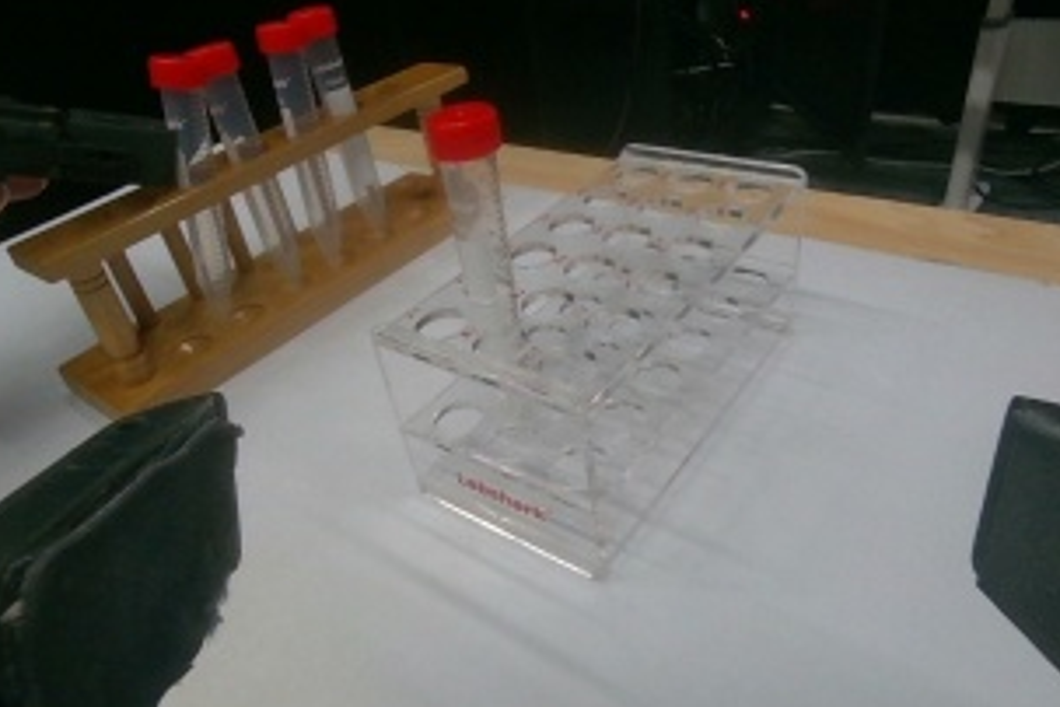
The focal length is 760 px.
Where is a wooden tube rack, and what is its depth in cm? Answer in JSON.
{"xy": [169, 351], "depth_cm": 35.3}
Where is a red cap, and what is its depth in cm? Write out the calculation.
Position in the image: (463, 127)
Opposite edges: (428, 131), (498, 131)
Size in pixels = 498 − 428 = 70 px
Physical size ≈ 2.0 cm
Depth = focal length × physical size / size in pixels = 760 × 2.0 / 70 = 21.7 cm
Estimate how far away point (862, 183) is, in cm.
178.9
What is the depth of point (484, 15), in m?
1.564
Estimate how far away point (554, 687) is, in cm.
21.3
